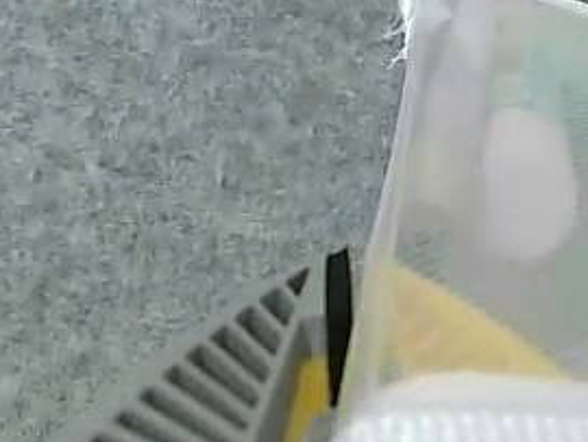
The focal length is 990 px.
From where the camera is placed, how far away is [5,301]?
0.261m

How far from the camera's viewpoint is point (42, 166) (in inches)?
10.13

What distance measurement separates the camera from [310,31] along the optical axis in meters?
0.259

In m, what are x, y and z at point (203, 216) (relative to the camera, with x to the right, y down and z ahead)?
(-0.023, -0.001, 0.262)

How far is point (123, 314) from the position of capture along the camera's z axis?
0.865ft

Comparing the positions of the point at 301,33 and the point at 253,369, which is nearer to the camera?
the point at 253,369

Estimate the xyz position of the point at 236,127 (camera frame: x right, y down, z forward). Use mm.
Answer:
(-15, -24, 260)

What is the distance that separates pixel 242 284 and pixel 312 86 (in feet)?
0.181

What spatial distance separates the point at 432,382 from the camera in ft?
0.338

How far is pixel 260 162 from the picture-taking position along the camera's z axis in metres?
0.262

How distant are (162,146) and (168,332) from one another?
1.89 inches

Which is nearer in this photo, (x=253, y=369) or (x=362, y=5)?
(x=253, y=369)

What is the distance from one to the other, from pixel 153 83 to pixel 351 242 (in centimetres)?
6.6

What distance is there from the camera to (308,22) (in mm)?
258

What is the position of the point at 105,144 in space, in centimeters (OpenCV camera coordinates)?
(-4.8, -2.0, 25.8)

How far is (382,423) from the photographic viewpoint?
9.8 cm

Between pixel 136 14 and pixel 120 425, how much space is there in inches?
6.79

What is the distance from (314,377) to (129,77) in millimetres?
157

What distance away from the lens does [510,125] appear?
255 millimetres
